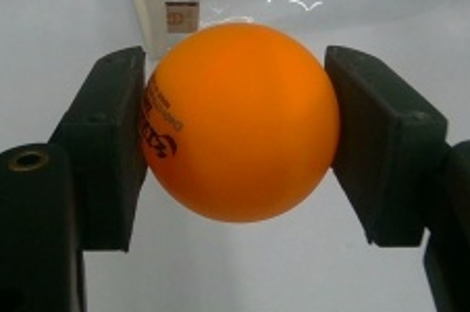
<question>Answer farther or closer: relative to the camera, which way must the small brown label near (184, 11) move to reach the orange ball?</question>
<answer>Closer</answer>
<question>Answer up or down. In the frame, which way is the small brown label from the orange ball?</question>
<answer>Up</answer>
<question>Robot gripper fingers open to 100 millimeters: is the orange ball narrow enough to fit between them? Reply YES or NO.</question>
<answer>YES</answer>
